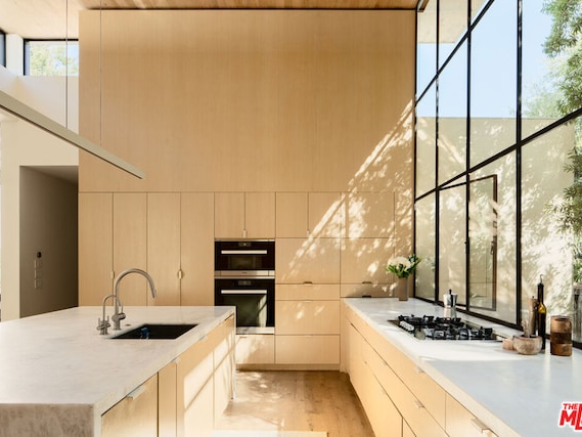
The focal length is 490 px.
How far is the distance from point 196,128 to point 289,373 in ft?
9.43

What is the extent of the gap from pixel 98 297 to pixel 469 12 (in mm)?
4605

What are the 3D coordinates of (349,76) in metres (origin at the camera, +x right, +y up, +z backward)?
(0.65, 1.59, -5.50)

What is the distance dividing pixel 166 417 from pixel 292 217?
3.33 meters

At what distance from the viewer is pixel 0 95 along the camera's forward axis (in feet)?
6.47

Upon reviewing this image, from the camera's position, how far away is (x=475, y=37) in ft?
12.3

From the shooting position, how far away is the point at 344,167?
544 centimetres

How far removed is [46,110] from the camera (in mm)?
5989

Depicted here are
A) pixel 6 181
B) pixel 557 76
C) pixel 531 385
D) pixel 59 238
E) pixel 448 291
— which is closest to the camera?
pixel 531 385

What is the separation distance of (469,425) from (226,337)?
8.25 ft

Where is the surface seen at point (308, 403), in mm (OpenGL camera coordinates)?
(149, -1600, -4231)

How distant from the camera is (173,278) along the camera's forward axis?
17.7ft

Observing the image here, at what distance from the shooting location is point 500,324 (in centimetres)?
319

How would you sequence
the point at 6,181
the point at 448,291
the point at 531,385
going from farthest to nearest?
the point at 6,181 → the point at 448,291 → the point at 531,385

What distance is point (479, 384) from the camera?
67.6 inches

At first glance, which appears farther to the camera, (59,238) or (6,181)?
(59,238)

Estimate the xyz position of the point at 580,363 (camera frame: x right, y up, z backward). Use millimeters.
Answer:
(1206, -606, -2066)

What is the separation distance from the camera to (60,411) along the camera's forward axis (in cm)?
147

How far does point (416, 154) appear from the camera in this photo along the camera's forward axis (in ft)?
17.8

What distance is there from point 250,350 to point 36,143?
143 inches

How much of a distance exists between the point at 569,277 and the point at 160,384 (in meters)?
2.01

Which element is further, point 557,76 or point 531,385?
point 557,76

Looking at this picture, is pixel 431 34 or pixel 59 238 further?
pixel 59 238
